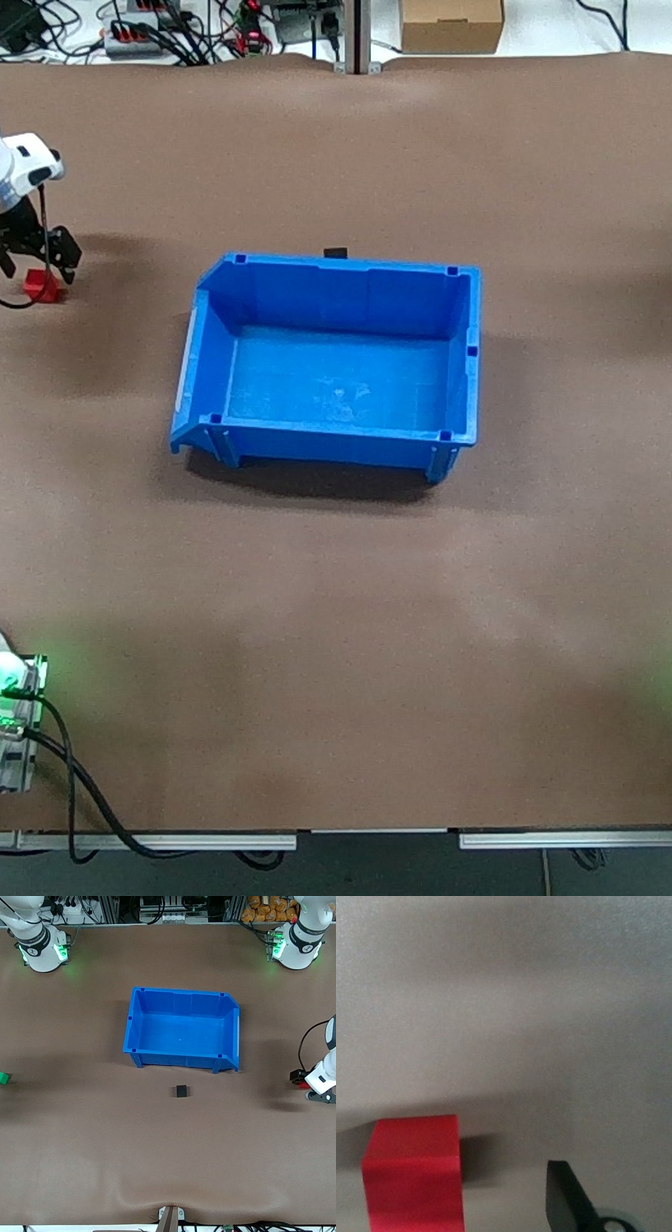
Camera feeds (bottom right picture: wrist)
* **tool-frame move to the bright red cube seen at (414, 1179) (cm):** left 0 / up 2 / back 3
